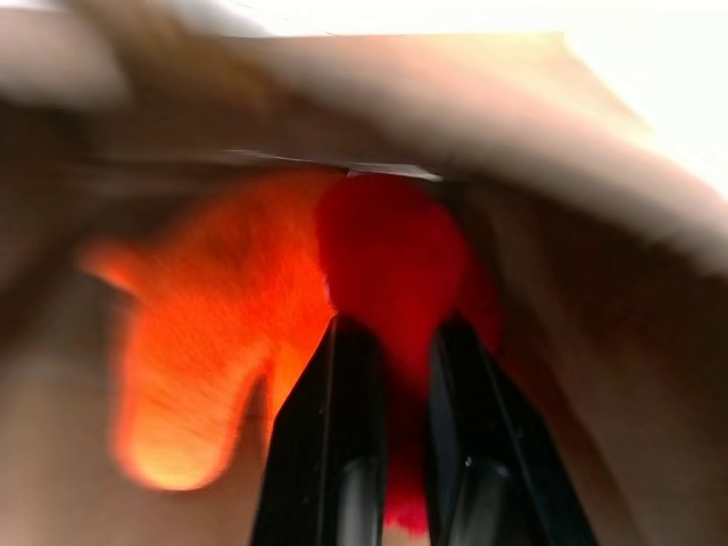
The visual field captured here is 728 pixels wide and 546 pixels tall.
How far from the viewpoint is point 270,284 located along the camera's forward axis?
0.12m

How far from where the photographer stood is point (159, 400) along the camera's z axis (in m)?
0.12

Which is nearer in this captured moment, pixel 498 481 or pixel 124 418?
pixel 498 481

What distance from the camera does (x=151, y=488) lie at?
0.12 metres

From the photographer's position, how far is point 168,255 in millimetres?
119

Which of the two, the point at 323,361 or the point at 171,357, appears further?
the point at 171,357

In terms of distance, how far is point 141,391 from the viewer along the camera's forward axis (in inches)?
4.63

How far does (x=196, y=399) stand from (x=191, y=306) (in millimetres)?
25

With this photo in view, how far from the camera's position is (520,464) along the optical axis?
0.206 ft

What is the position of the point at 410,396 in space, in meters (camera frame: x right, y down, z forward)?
(0.009, 0.022, 0.080)

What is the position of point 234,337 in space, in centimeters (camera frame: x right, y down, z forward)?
(-3.4, 1.9, 12.5)

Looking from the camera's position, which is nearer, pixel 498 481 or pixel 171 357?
pixel 498 481

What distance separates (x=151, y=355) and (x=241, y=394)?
26 millimetres

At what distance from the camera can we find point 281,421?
0.07 m

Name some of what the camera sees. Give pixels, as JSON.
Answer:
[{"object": "red plush toy", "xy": [393, 256]}]

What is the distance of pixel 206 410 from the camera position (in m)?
0.12

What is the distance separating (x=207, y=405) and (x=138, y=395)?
0.060 feet
